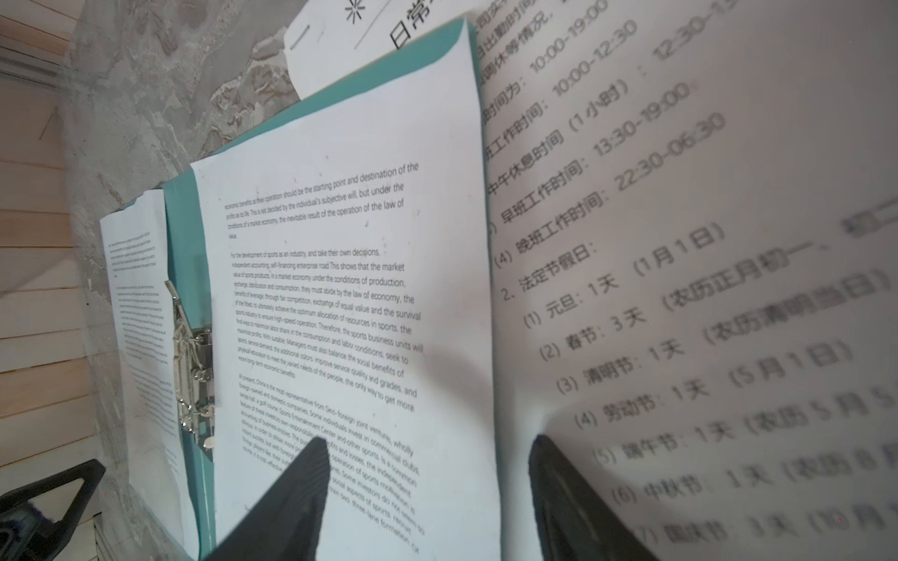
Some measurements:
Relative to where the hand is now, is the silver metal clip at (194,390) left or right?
left
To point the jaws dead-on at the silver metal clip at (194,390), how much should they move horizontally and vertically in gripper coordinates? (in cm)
left by 16.8 / down by 8.7
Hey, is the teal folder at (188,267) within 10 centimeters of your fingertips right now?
No
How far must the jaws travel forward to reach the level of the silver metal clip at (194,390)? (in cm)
11.0
